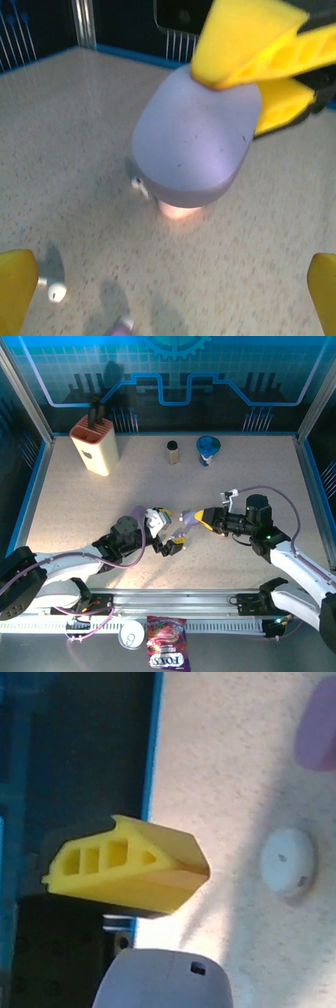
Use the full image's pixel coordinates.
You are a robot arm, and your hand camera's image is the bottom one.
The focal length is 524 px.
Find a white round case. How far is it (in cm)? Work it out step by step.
Pixel: (288, 863)
Opposite edges: (283, 897), (292, 828)
Size in the image = sqrt((292 - 283)^2 + (897 - 828)^2) = 70 px
Physical size: about 4.8 cm
Depth = focal length * physical size / size in the image = 524 * 4.8 / 70 = 35.9 cm
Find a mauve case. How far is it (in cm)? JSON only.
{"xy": [335, 723], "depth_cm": 30.9}
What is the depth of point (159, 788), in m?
0.695
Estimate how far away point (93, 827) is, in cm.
19.3
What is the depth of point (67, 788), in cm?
76.3
